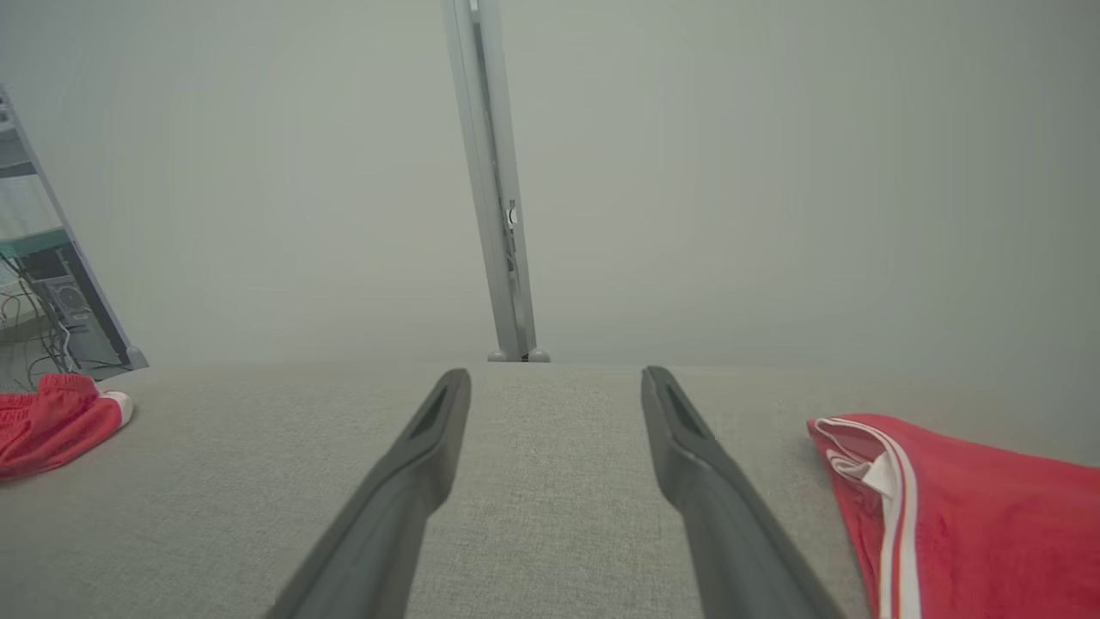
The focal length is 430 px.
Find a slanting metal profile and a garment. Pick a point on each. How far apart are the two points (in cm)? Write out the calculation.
Slanting metal profile: pixel (491, 119), depth: about 63.7 cm
Garment: pixel (972, 517), depth: about 18.9 cm
Offset across the image: about 47.7 cm
Depth offset = 63.7 - 18.9 = 44.8 cm
Distance = sqrt(offset across the image^2 + depth offset^2) = sqrt(47.7^2 + 44.8^2) = 65.4 cm
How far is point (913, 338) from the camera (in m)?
0.59
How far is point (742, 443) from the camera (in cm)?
29.5
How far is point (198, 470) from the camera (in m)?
0.32
